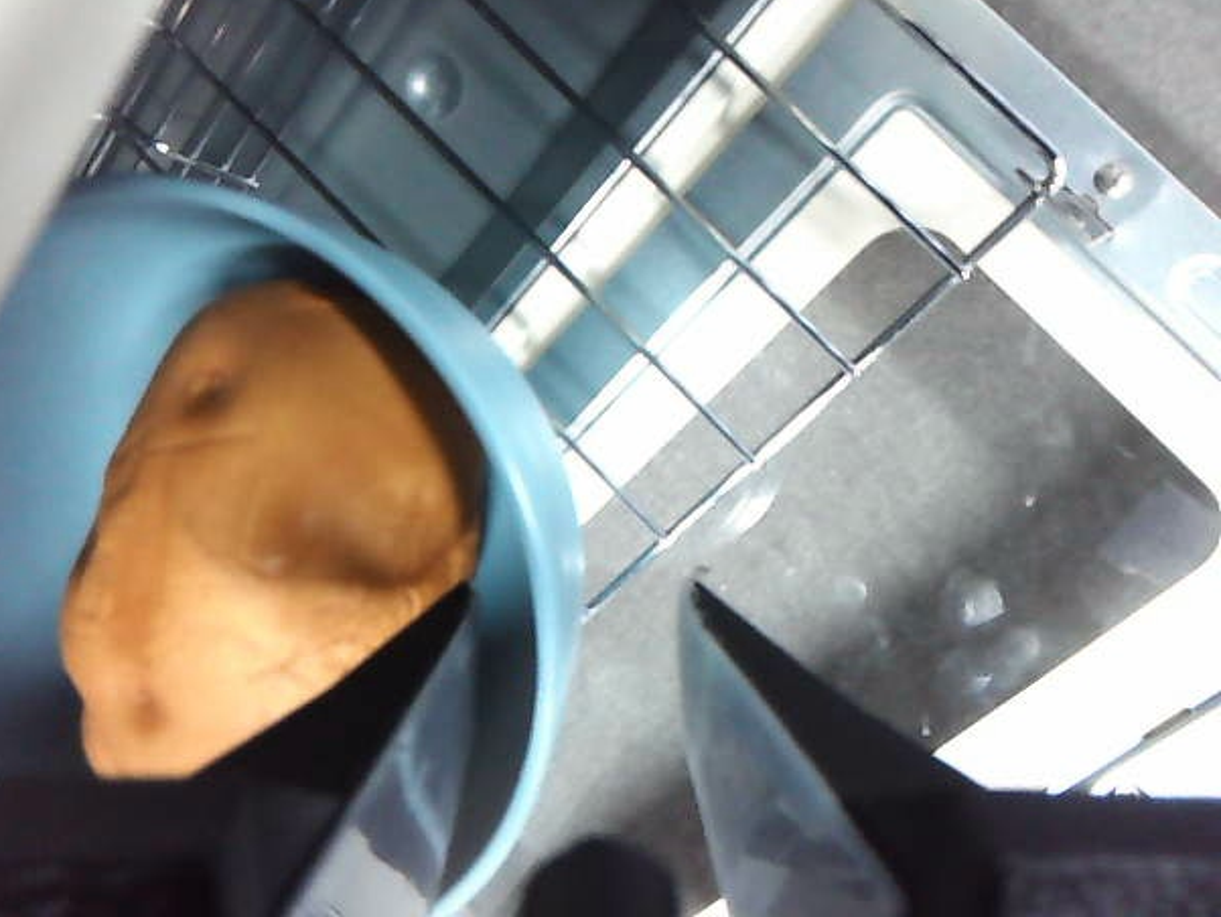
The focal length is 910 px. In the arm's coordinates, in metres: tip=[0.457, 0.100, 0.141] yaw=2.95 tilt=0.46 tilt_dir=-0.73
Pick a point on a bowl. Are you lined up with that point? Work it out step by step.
Bowl: at (534, 494)
Spot straight below the gripper: (587, 603)
Offset right in the picture ≈ -0.003 m
Offset up in the picture ≈ 0.018 m
Picture right, in the arm's axes = (cos(yaw), sin(yaw)) = (cos(2.95), sin(2.95)) = (-0.982, 0.190)
Picture up, in the arm's axes = (-sin(yaw), cos(yaw)) = (-0.190, -0.982)
Move = offset right × picture right + offset up × picture up = -0.003 × (-0.982, 0.190) + 0.018 × (-0.190, -0.982) = (0.000, -0.018) m
Target = tip + move = (0.457, 0.100) + (0.000, -0.018) = (0.457, 0.082) m
Length of the move = √(0.000² + (-0.018)²) = 0.018 m
Lined up (within 0.02 m)? 0.018 < 0.02, so yes
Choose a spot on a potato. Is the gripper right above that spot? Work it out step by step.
Potato: at (270, 532)
Spot straight below the gripper: (587, 603)
Offset right in the picture ≈ -0.040 m
Offset up in the picture ≈ 0.011 m
Picture right, in the arm's axes = (cos(yaw), sin(yaw)) = (cos(2.95), sin(2.95)) = (-0.982, 0.190)
Picture up, in the arm's axes = (-sin(yaw), cos(yaw)) = (-0.190, -0.982)
Move = offset right × picture right + offset up × picture up = -0.040 × (-0.982, 0.190) + 0.011 × (-0.190, -0.982) = (0.037, -0.018) m
Target = tip + move = (0.457, 0.100) + (0.037, -0.018) = (0.494, 0.082) m
Length of the move = √(0.037² + (-0.018)²) = 0.041 m
Lined up (within 0.02 m)? 0.041 ≥ 0.02, so no
